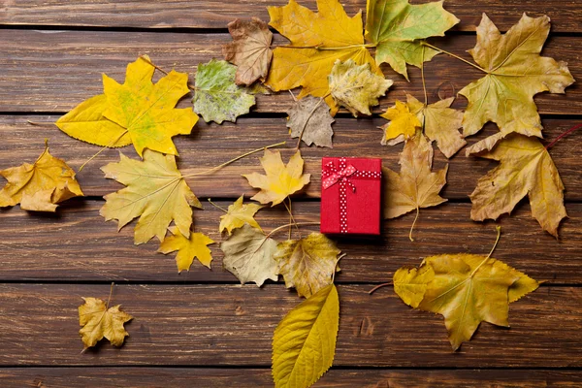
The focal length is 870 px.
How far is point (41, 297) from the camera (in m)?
1.05
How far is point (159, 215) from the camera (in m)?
1.04
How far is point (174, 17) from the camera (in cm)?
105.9
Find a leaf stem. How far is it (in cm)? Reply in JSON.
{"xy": [234, 160], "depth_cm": 105.4}
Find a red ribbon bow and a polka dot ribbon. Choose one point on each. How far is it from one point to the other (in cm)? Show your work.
Red ribbon bow: pixel (338, 175), depth ≈ 101.7 cm
Polka dot ribbon: pixel (343, 182), depth ≈ 101.5 cm
Difference in the image plane ≈ 1.1 cm
Depth difference = 101.7 - 101.5 = 0.2 cm
Straight-line distance = sqrt(difference in the image plane^2 + depth difference^2) = sqrt(1.1^2 + 0.2^2) = 1.1 cm
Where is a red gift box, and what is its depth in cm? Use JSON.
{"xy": [350, 195], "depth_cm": 101.4}
